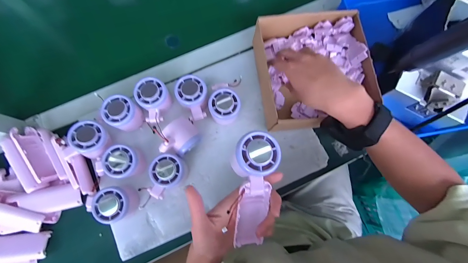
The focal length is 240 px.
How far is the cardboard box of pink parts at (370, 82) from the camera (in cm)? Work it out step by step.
Endpoints: (258, 79), (372, 59)
Physical size ≈ 22.0 cm
Size in pixels = sqrt((372 - 258)^2 + (79 - 59)^2) = 116 px
Distance from the camera = focal length * physical size / size in pixels = 240 * 22.0 / 116 = 45.5 cm
